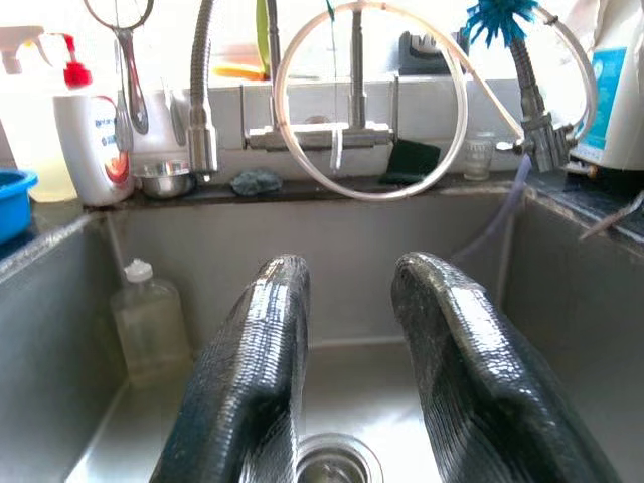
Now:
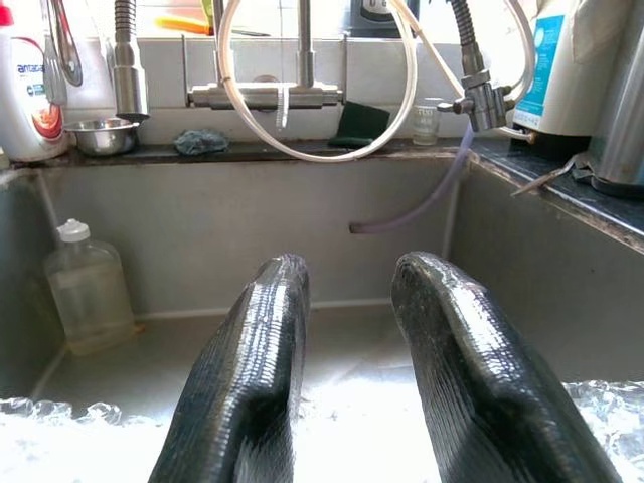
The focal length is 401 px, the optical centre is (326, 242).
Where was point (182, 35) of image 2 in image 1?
[241, 84]
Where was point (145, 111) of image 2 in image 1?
[215, 166]
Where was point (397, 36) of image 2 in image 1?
[447, 74]
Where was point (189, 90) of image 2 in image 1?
[246, 134]
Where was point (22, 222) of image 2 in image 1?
[93, 263]
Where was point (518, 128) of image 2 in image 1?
[576, 161]
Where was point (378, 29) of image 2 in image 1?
[428, 67]
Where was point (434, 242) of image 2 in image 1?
[488, 279]
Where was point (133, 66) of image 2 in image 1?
[206, 127]
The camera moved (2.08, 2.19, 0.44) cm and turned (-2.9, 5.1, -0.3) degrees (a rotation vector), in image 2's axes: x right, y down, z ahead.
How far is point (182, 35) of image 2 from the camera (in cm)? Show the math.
Match in image 1: (241, 84)
Lens distortion: small
Corrected for the turn = (241, 84) rotated by (2.9, -5.1, 0.3) degrees = (201, 55)
Parallax in y = 55 - 35 = 20 px
Pixels from centre = 55 - 242 = -187 px
Depth = (focal length * move down - pixels from centre * move ahead) / parallax = (401 * 2.19 - (-187) * 0.44) / 20 = (878.19 - (-82.28)) / 20 = 960.47 / 20 = 48.0 cm
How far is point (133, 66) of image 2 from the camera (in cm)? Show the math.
Match in image 1: (206, 127)
Lens distortion: small
Corrected for the turn = (206, 127) rotated by (2.9, -5.1, 0.3) degrees = (164, 100)
Parallax in y = 100 - 66 = 34 px
Pixels from centre = 100 - 242 = -142 px
Depth = (focal length * move down - pixels from centre * move ahead) / parallax = (401 * 2.19 - (-142) * 0.44) / 34 = (878.19 - (-62.48)) / 34 = 940.67 / 34 = 27.7 cm
